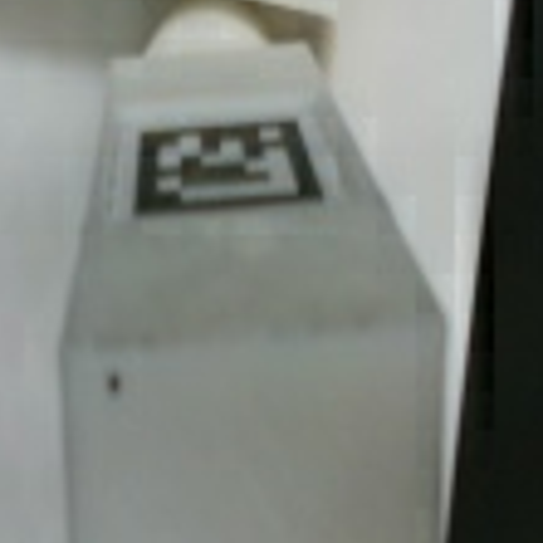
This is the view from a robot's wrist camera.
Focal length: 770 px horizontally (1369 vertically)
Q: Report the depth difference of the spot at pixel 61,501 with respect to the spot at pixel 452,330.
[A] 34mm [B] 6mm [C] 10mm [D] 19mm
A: [A] 34mm
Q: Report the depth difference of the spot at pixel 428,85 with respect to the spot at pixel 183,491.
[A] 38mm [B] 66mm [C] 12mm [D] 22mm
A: [B] 66mm
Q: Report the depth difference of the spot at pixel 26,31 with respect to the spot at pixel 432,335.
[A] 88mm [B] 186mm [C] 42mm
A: [A] 88mm
